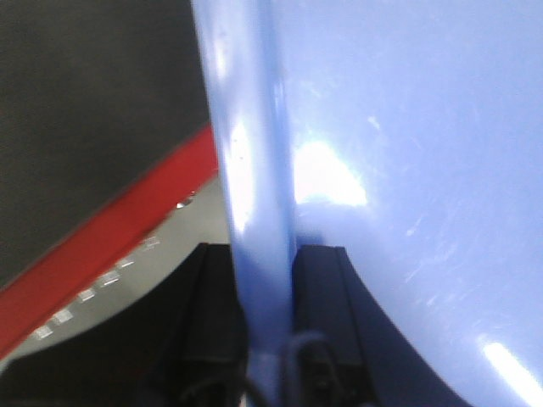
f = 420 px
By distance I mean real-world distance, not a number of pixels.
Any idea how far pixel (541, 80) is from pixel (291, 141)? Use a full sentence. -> Pixel (541, 80) and pixel (291, 141) are 79 millimetres apart.
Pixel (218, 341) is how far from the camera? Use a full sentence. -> In this image, the depth of pixel (218, 341) is roughly 81 millimetres.
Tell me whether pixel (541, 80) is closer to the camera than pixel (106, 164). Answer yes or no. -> Yes
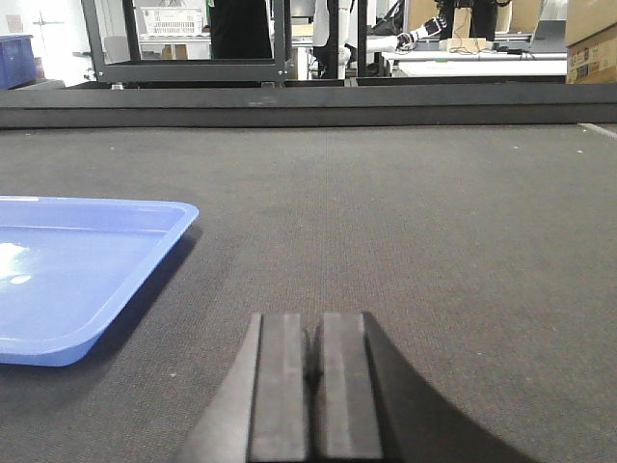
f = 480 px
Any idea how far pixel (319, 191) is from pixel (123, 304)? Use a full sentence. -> Pixel (319, 191) and pixel (123, 304) are 346 millimetres apart.
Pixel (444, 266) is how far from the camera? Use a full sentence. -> In this image, the depth of pixel (444, 266) is roughly 436 millimetres.
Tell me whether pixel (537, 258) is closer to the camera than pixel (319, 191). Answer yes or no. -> Yes
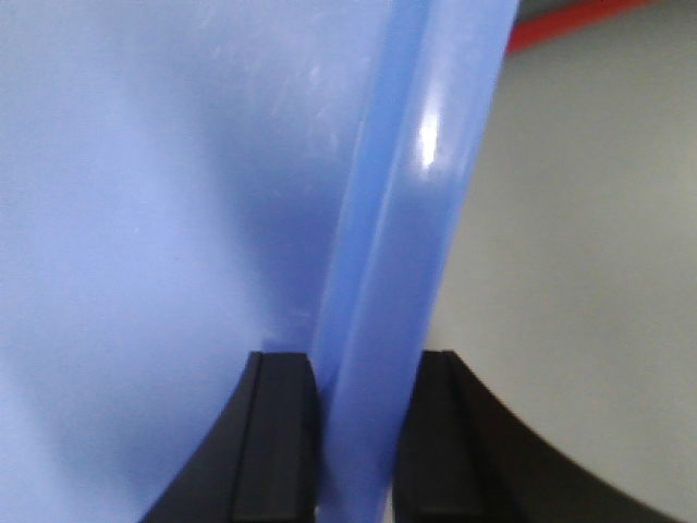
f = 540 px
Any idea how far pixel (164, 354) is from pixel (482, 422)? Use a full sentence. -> Pixel (164, 354) and pixel (482, 422) are 90 millimetres apart.
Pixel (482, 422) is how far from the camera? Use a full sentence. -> In this image, the depth of pixel (482, 422) is roughly 82 millimetres.
